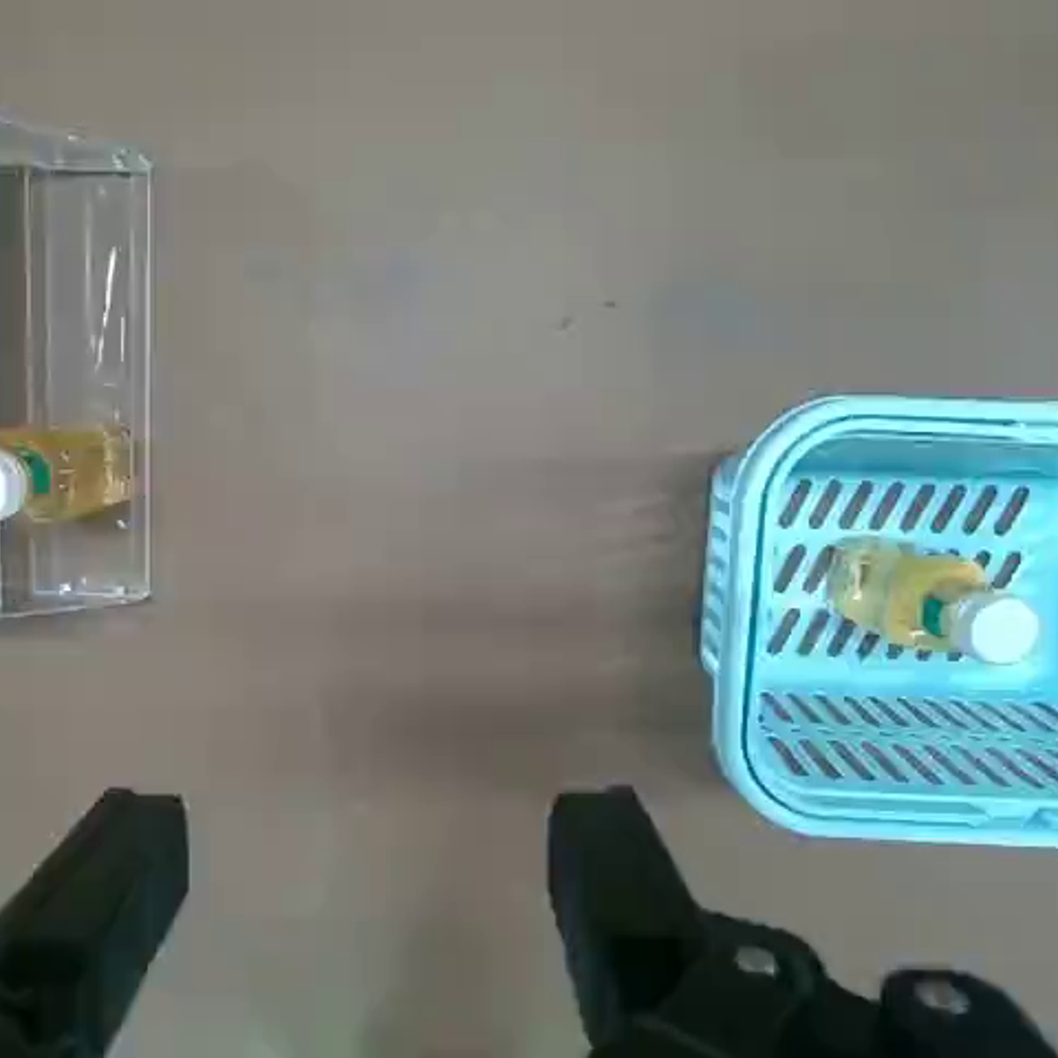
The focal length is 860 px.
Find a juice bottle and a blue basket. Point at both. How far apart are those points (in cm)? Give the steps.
Juice bottle: pixel (929, 602), depth ≈ 49.7 cm
Blue basket: pixel (907, 761), depth ≈ 50.7 cm
Difference in the image plane ≈ 9.6 cm
Depth difference = 50.7 − 49.7 = 1.0 cm
Distance = √(difference in the image plane² + depth difference²) = √(9.6² + 1.0²) = 9.7 cm
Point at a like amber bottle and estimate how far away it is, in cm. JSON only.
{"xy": [49, 472], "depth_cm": 51.0}
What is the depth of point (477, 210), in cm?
59.1
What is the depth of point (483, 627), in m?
0.631
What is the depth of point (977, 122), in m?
0.570
